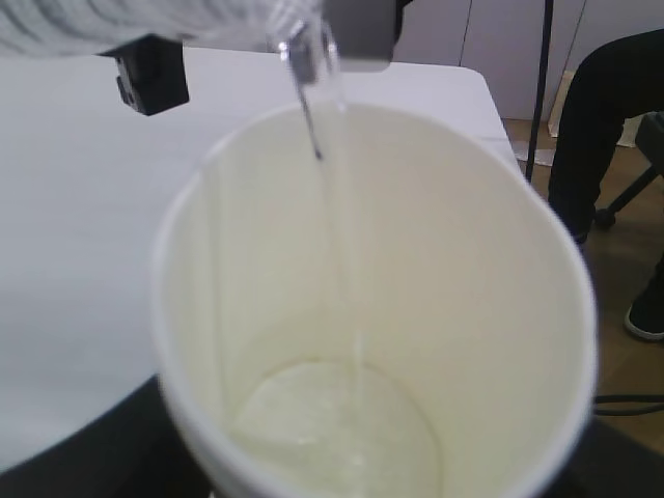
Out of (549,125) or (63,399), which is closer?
(63,399)

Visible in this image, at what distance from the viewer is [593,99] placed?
1148 mm

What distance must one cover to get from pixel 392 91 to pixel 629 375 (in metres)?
1.023

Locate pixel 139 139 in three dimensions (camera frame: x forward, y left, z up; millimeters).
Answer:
(396, 149, 72)

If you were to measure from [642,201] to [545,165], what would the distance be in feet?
1.075

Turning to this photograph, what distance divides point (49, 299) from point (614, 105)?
1199 mm

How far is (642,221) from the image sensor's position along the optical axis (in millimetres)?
1628

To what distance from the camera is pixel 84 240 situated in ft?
0.975

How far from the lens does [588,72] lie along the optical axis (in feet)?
3.744

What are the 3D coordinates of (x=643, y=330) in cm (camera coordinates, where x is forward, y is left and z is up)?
(123.0, -74.4, -23.5)

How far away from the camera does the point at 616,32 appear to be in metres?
1.745

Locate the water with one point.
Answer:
[337, 425]

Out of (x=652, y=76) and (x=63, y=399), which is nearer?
(x=63, y=399)

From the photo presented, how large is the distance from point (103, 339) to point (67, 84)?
328 millimetres

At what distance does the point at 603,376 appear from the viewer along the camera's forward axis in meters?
1.164

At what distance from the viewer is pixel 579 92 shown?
1175mm

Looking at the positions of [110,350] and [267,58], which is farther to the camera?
[267,58]

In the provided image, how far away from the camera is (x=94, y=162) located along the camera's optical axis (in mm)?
367
